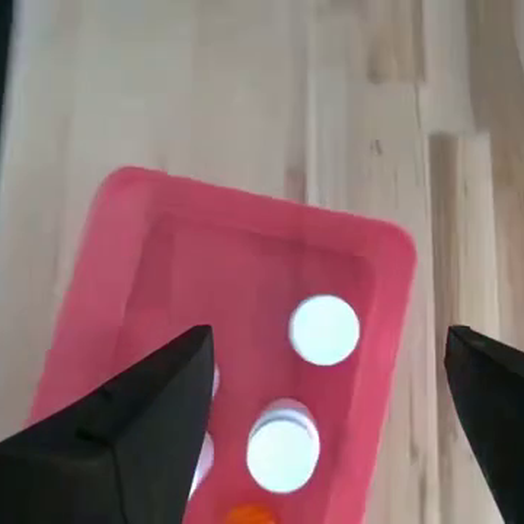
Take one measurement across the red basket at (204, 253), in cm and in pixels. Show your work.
Physical size ≈ 21.7 cm
Edge pixels: (59, 322), (387, 395)
Apparent size = √((387 − 59)² + (395 − 322)²) = 336 px
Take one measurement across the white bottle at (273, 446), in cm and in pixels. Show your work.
Physical size ≈ 3.6 cm
Edge pixels: (248, 446), (319, 446)
Apparent size = 319 − 248 = 71 px
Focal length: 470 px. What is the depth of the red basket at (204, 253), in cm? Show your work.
Distance = focal length × physical size ÷ apparent size = 470 × 21.7 ÷ 336 = 30.4 cm
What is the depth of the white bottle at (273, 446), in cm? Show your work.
Distance = focal length × physical size ÷ apparent size = 470 × 3.6 ÷ 71 = 23.8 cm
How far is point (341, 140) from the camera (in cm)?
33.7
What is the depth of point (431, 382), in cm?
31.1
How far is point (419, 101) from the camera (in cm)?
34.0
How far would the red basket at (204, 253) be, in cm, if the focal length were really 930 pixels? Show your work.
Distance = focal length × physical size ÷ apparent size = 930 × 21.7 ÷ 336 = 60.1 cm
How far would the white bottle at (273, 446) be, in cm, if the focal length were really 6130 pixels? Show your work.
Distance = focal length × physical size ÷ apparent size = 6130 × 3.6 ÷ 71 = 310.8 cm
